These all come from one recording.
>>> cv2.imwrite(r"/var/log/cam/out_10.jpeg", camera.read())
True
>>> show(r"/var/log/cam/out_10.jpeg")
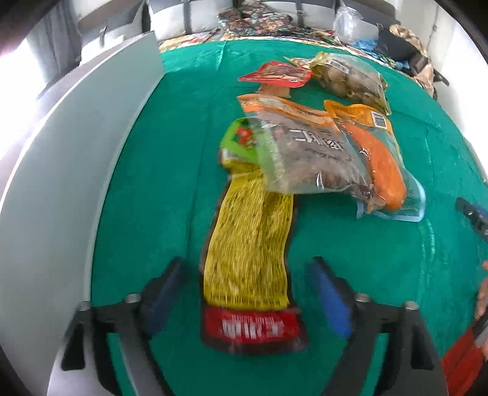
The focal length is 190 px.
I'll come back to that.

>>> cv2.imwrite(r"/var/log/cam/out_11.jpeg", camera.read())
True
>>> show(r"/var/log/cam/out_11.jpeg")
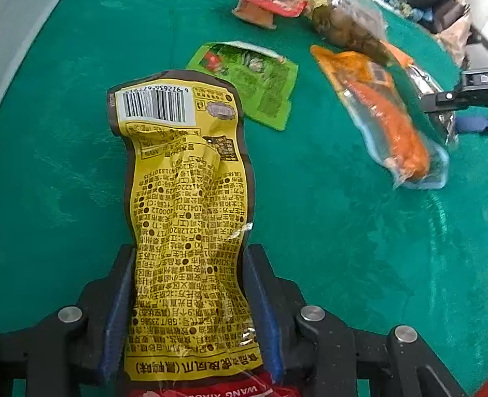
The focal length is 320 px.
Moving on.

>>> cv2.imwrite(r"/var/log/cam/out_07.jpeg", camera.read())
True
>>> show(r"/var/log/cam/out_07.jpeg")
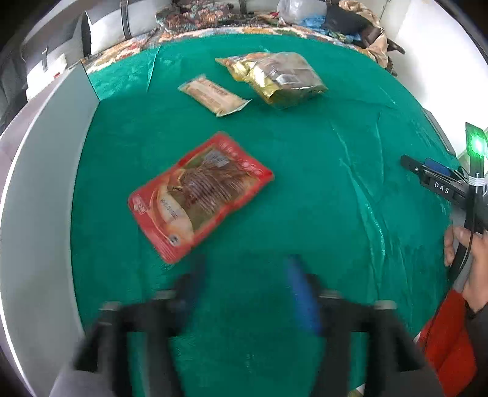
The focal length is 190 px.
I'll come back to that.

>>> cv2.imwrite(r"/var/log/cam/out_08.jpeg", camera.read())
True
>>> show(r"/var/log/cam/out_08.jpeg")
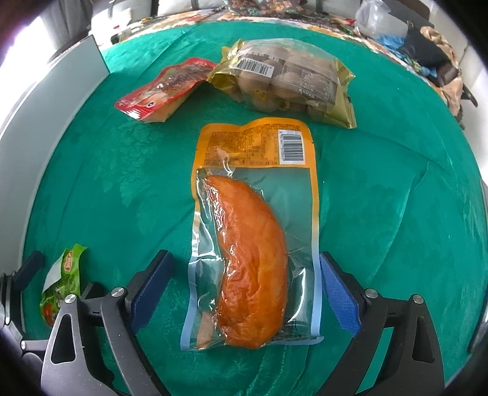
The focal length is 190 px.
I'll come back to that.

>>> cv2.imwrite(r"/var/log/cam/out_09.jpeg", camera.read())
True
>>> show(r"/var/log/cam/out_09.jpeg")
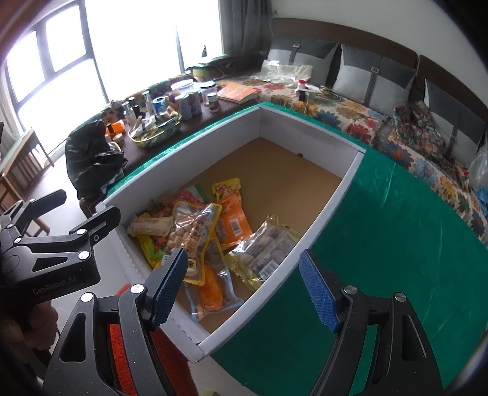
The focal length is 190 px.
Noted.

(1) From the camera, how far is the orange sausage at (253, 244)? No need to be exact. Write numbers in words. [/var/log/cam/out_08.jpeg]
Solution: Ten centimetres.
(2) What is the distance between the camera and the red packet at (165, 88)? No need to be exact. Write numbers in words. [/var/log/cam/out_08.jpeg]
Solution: Thirteen centimetres.
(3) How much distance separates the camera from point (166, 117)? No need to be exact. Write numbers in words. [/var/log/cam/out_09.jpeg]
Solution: Sixty-nine centimetres.
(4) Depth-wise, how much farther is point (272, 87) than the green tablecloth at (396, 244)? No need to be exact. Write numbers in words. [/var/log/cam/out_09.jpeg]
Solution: Seventy-four centimetres.
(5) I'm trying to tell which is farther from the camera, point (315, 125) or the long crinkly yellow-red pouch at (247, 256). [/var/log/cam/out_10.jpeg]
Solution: Point (315, 125).
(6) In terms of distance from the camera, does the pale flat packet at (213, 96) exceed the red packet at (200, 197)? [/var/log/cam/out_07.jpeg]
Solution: Yes.
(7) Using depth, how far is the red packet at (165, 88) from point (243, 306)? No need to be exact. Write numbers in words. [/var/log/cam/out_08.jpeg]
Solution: Seventeen centimetres.
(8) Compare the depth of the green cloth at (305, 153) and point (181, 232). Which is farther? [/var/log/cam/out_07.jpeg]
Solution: The green cloth at (305, 153).
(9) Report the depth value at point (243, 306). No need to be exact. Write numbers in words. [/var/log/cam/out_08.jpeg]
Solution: Eight centimetres.
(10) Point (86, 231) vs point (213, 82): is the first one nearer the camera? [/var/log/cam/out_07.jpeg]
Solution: Yes.
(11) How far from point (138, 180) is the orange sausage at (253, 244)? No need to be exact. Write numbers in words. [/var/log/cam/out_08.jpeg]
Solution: Ten centimetres.
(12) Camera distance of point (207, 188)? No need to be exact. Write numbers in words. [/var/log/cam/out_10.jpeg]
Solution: Fourteen centimetres.
